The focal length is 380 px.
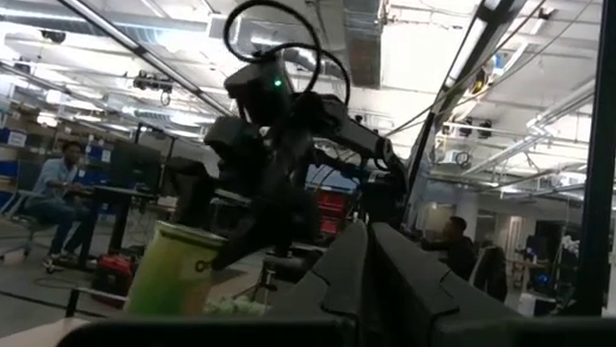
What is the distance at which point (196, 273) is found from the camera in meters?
0.35

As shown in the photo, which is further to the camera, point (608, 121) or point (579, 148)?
point (579, 148)

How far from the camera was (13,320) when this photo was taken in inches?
114.71

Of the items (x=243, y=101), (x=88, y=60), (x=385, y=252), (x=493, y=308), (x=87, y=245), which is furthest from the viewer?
(x=88, y=60)

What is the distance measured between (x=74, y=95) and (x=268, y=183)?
6422 millimetres

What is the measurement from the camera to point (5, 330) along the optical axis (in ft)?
9.02

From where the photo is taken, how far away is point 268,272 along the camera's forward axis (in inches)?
50.81

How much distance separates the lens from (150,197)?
15.490ft

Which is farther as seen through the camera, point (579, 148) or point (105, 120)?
point (105, 120)

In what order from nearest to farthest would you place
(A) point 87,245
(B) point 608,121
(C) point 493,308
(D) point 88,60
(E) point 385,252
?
(C) point 493,308 < (E) point 385,252 < (B) point 608,121 < (A) point 87,245 < (D) point 88,60

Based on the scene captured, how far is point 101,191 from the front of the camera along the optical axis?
4.62m

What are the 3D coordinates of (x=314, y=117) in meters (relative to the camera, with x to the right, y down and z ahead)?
(0.009, -0.068, 0.467)

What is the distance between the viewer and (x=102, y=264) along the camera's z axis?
12.274 ft

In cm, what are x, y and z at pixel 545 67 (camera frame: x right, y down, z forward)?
(222.9, -99.7, 339.2)

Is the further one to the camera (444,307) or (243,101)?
(243,101)

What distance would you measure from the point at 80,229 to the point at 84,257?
373 mm

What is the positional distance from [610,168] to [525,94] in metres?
3.80

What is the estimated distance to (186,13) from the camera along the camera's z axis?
3939 millimetres

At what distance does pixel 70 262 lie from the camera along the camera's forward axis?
450.3 cm

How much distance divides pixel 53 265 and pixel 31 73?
2.99 metres

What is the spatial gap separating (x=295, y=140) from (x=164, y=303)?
22.2 centimetres

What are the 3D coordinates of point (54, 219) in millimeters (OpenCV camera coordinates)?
(-2965, 543, 4637)

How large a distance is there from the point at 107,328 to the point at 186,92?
5855 millimetres
